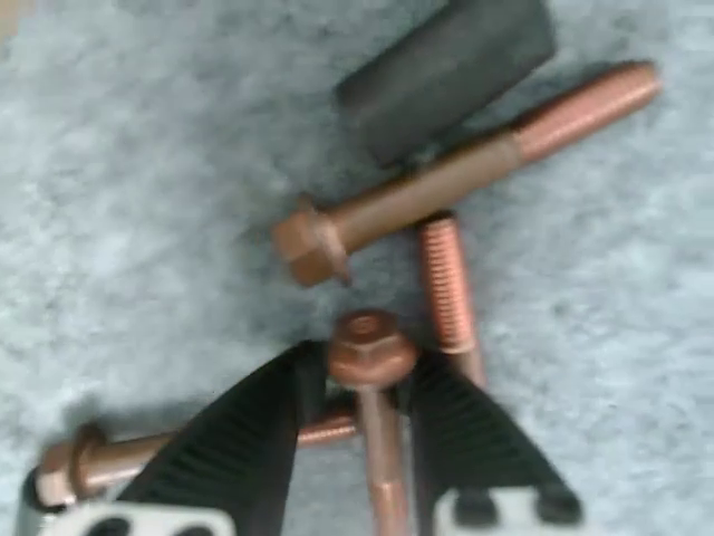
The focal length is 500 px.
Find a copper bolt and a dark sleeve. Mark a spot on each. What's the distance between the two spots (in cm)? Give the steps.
Copper bolt: at (379, 448), depth ≈ 11.8 cm
Dark sleeve: at (446, 69), depth ≈ 8.1 cm
Offset across the image ≈ 7.4 cm
Depth offset = 11.8 - 8.1 = 3.7 cm
Total distance = sqrt(offset across the image^2 + depth offset^2) = sqrt(7.4^2 + 3.7^2) = 8.3 cm
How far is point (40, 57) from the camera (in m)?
0.09
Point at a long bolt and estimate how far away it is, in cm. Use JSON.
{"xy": [446, 184], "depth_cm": 9.4}
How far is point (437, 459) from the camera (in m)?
0.09
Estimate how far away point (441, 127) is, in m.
0.09
